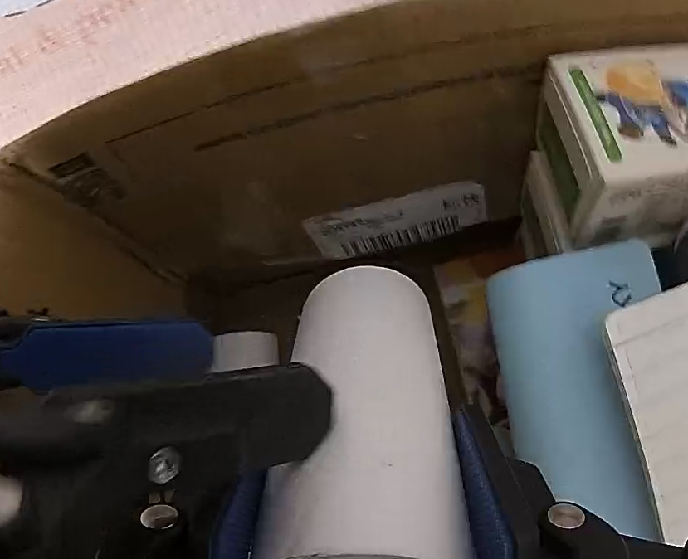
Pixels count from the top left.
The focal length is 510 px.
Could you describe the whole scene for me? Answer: A gripper with black and blue parts reaches into a cardboard box, with a smooth white cylindrical object between its jaws. To the right are a light blue object with a dark mark on it, a white item with a lined surface and a white and green box with a colourful picture. A barcode label is stuck to the box's inner wall.
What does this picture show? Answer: It shows a gripper around a white cylindrical object inside a cardboard box that holds several other items.
Please identify which of the spot at 594,46 and the open cardboard box at pixel 153,162 is nearest the camera. Answer: spot at 594,46
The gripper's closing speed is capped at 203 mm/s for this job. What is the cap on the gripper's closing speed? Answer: 203 mm/s
Find the depth of the spot at pixel 466,323. In mm, please. Just the number. Answer: 252
What's the z-distance of the spot at 404,172 from the camera? In mm, please. Just the number. Answer: 191
Let me know the depth of the spot at 305,143. In mm, please. Just the number. Answer: 172
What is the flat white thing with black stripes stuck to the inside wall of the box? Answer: It is a label with a barcode printed on it.
